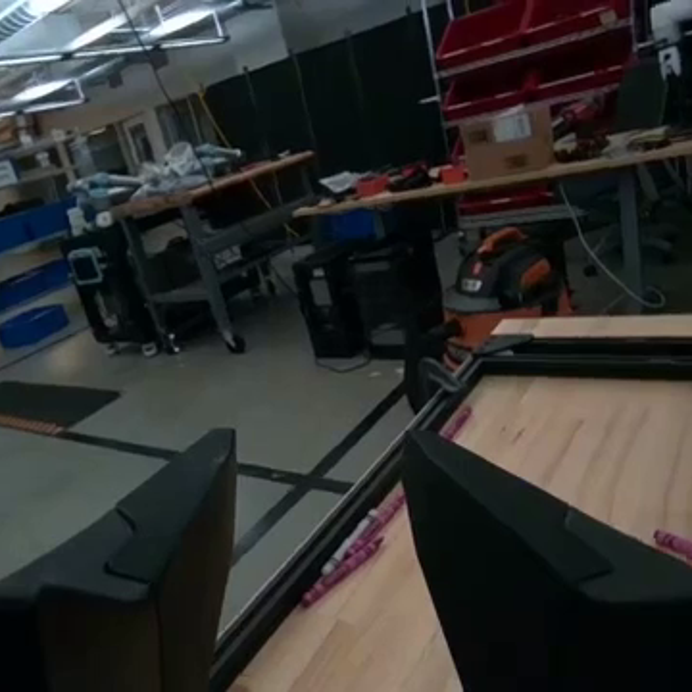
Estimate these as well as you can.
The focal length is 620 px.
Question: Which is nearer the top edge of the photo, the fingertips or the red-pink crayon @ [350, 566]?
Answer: The fingertips.

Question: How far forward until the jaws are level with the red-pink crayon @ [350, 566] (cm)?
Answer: 31.4 centimeters.

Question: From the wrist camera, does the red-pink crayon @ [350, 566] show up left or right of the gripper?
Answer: Right.

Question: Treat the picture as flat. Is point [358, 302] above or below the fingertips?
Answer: Above.

